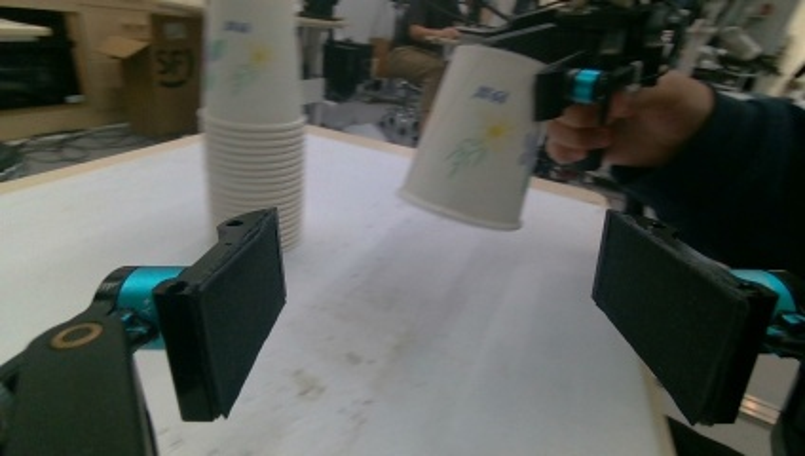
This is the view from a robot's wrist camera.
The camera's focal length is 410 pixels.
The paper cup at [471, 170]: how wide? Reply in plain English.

That'd be about 0.055m.

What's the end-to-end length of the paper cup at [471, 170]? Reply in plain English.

I make the paper cup at [471, 170] about 0.082m.

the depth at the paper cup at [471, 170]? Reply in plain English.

Around 0.204m.

